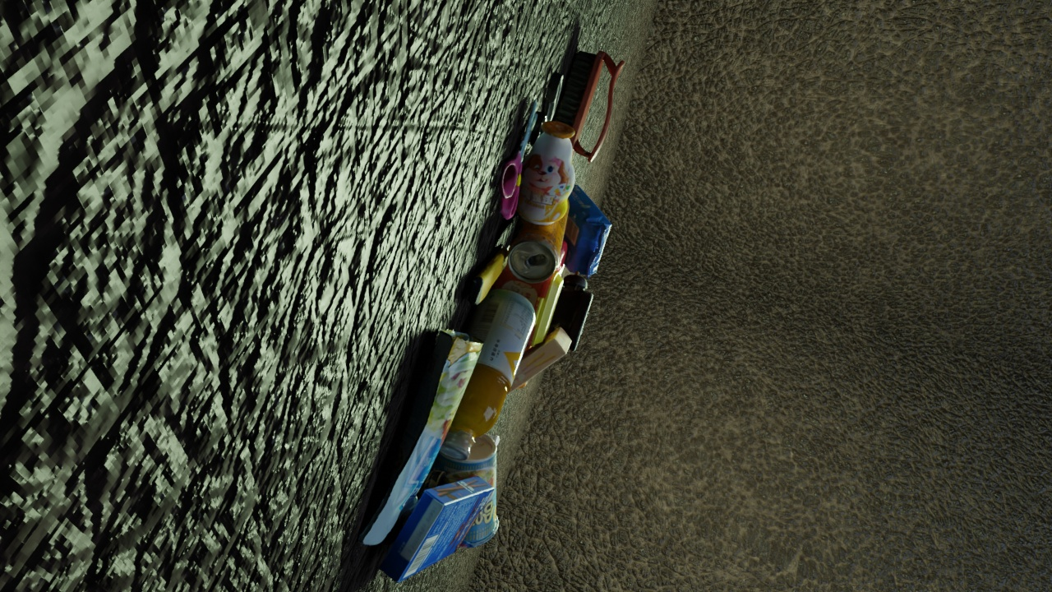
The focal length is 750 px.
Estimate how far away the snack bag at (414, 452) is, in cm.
67.2
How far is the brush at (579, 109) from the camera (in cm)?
99.5
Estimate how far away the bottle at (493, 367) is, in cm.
80.3
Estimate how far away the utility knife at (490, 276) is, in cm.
81.9
